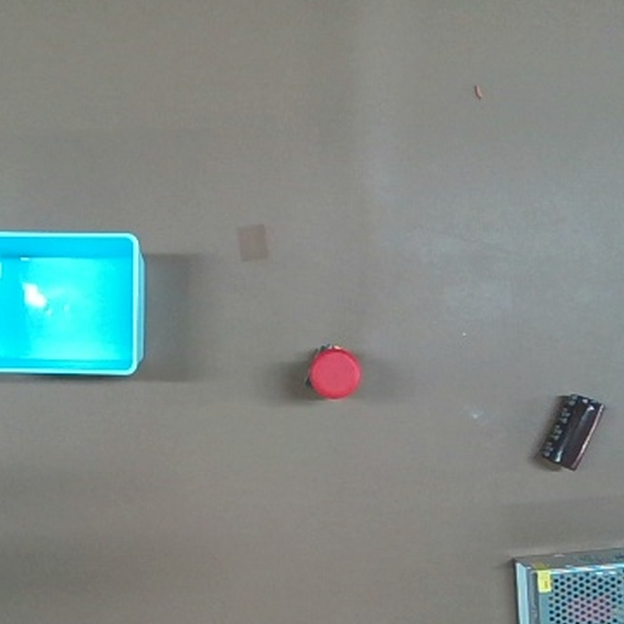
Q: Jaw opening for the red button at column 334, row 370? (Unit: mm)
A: 38
